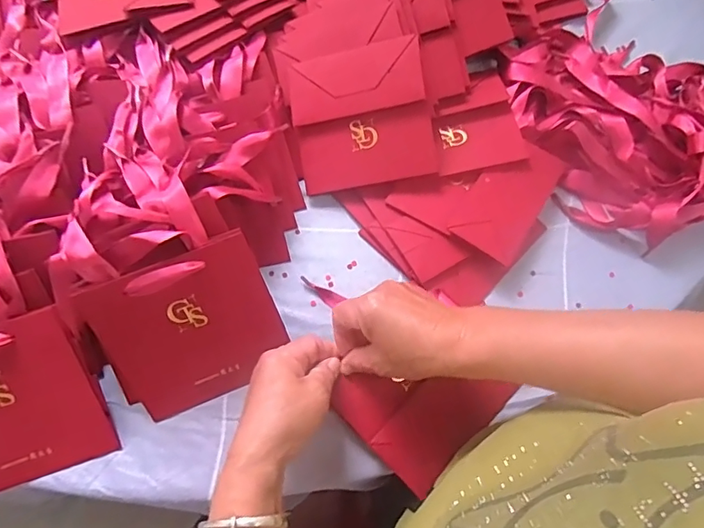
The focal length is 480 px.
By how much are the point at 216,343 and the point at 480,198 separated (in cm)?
29.1

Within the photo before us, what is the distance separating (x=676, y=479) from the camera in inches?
7.21

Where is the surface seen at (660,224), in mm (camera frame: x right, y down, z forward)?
(298, -38, 448)

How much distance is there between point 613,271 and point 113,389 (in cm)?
49.8

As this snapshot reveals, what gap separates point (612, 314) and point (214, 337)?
32.4cm

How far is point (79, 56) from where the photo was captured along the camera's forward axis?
20.59 inches

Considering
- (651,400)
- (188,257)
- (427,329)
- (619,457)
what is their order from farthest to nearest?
(188,257)
(427,329)
(651,400)
(619,457)

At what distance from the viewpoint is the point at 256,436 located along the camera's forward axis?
34.2 cm

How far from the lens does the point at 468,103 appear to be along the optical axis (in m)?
0.520

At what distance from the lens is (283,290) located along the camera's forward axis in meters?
0.491

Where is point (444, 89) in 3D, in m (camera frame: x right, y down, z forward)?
(0.100, -0.188, 0.513)

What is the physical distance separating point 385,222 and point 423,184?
0.056 metres

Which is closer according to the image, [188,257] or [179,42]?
[188,257]

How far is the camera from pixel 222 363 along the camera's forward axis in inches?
17.62

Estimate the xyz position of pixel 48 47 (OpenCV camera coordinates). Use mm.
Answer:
(-306, -219, 510)

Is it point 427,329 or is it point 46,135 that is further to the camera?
point 46,135

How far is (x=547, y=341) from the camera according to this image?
0.315 m

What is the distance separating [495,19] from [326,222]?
0.965 ft

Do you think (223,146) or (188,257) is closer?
(188,257)

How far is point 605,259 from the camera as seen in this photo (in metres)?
0.480

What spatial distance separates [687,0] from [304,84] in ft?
1.675

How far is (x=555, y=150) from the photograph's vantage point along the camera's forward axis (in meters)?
0.497

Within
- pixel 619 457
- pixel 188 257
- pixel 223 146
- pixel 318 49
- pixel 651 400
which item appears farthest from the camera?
pixel 318 49
